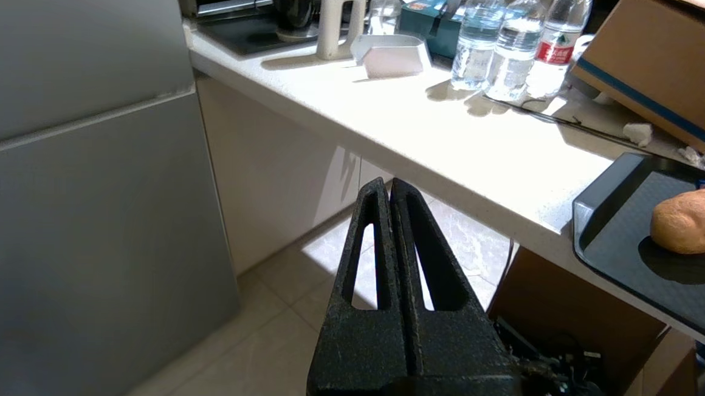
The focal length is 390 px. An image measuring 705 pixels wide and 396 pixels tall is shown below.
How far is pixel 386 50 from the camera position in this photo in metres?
0.740

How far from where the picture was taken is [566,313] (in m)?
1.025

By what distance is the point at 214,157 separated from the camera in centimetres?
94.3

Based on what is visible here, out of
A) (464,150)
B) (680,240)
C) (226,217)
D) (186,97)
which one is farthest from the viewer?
(226,217)

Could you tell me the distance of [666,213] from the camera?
0.403m

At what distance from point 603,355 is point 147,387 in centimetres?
124.4

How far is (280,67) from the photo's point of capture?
788mm

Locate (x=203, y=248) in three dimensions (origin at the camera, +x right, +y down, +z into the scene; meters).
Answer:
(-0.382, 0.129, 1.004)

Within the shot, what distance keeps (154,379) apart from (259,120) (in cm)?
78.9

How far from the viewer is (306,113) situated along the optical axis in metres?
0.645

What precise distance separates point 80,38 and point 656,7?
2.824 feet

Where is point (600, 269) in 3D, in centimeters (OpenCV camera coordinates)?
(24.9, 7.2, 38.6)

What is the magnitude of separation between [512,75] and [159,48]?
2.077 ft

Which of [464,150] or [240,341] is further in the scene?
[240,341]

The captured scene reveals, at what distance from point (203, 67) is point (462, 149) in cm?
54.7

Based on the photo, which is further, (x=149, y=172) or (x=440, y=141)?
(x=149, y=172)

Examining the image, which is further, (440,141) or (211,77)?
(211,77)

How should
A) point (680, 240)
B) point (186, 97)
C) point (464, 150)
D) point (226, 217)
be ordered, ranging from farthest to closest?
point (226, 217)
point (186, 97)
point (464, 150)
point (680, 240)

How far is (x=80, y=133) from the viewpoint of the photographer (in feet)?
2.245

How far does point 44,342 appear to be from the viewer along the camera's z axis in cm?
80.2

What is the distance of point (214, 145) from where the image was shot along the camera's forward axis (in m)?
0.925

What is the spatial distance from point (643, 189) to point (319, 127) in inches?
18.11

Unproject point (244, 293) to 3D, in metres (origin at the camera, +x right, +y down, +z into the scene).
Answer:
(-0.373, 0.331, 1.348)
